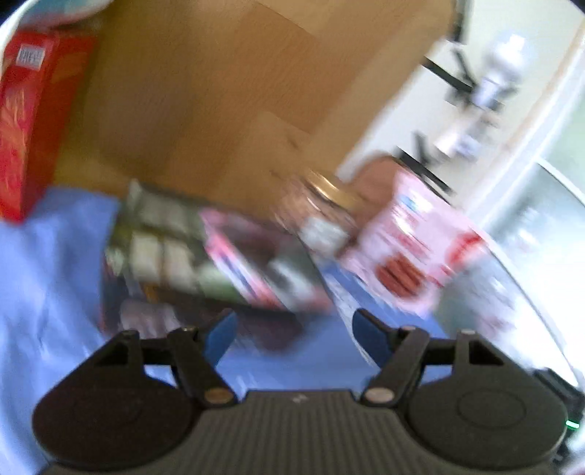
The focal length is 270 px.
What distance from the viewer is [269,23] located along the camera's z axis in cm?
23.4

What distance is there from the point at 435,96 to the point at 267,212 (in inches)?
14.41

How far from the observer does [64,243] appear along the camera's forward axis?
19.7 cm

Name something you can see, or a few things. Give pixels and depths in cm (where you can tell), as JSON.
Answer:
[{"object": "pink-and-white snack bag", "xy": [413, 240], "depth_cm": 46.0}, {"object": "gold-lidded jar", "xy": [322, 212], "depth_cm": 36.4}, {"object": "large cardboard box", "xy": [227, 91], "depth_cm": 28.8}, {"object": "dark flat snack box", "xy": [160, 249], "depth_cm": 18.5}, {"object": "pink packet", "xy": [241, 263], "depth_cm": 23.1}, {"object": "red box", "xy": [26, 121]}]

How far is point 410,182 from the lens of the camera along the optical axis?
450 mm

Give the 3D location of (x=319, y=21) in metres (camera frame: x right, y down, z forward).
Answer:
(0.025, -0.280, 0.243)

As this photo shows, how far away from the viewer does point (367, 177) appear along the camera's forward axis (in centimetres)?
44.4

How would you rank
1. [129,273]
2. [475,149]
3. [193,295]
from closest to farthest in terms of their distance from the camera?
[129,273] < [193,295] < [475,149]

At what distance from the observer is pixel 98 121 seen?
0.802 ft

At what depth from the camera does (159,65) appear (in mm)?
233

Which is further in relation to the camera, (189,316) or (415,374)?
(189,316)

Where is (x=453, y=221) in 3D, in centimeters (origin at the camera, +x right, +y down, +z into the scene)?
(28.5, -5.5, 44.3)

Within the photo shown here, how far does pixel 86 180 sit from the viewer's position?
275 mm

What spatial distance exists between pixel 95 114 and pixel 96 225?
144 millimetres

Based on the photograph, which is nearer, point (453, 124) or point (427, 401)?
point (427, 401)

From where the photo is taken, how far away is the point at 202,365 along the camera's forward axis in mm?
72

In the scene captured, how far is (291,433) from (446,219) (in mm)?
488

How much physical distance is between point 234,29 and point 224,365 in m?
0.360
